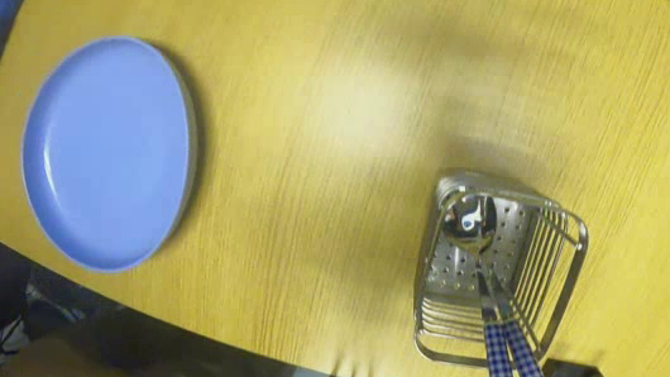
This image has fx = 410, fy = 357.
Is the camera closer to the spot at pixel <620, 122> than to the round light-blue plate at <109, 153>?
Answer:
yes
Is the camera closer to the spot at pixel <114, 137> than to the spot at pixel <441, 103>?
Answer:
no
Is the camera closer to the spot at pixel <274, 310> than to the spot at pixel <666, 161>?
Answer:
no
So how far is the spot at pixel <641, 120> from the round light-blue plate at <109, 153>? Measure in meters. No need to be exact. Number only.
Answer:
0.45
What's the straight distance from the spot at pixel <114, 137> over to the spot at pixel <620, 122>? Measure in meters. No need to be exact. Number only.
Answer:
0.42
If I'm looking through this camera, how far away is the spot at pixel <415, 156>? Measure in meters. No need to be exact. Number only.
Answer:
0.30
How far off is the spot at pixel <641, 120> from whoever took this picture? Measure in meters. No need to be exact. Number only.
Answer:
0.25
